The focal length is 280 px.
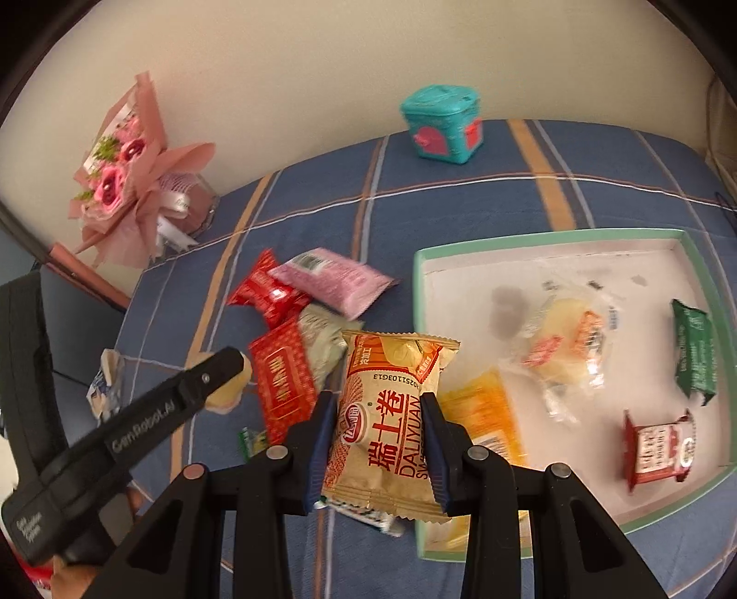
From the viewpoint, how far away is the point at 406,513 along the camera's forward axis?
0.090 meters

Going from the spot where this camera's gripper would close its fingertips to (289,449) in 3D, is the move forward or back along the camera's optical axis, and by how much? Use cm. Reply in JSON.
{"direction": "back", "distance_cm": 5.2}

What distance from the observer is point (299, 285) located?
0.250 meters

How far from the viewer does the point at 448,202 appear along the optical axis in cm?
26.6

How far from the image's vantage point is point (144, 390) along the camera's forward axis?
1.110ft

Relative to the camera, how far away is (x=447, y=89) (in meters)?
0.233

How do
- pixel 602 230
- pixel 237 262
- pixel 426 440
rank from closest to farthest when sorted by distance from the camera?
1. pixel 426 440
2. pixel 602 230
3. pixel 237 262

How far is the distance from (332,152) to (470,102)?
246 mm

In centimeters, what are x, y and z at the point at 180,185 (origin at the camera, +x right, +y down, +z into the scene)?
(-30.7, -22.1, 33.3)

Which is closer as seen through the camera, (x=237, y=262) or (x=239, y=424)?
(x=239, y=424)

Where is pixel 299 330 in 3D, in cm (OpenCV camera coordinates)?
(-6.4, 0.6, 24.0)

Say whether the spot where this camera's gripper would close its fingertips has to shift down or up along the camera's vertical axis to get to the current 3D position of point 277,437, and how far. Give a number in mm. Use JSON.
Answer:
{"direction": "down", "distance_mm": 49}

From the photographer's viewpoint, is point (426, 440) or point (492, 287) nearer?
point (426, 440)

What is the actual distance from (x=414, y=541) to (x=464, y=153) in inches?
15.07

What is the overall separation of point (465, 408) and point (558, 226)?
194 millimetres

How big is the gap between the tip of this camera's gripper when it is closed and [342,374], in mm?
109

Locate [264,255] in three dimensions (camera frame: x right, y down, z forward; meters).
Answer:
(-0.115, -0.073, 0.277)

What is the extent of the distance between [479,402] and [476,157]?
28.9 centimetres

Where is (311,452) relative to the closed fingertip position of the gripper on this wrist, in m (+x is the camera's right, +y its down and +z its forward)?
(-0.020, 0.003, -0.050)

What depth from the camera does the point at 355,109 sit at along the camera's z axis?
0.353m

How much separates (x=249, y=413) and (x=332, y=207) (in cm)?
25.4

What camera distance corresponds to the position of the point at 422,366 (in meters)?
0.119

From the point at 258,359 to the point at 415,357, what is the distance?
0.171 meters

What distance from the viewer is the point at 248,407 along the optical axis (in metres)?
0.254

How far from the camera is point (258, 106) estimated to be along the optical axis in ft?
1.132

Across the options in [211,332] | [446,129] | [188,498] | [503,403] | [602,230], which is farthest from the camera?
[211,332]

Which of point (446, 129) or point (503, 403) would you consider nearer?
point (503, 403)
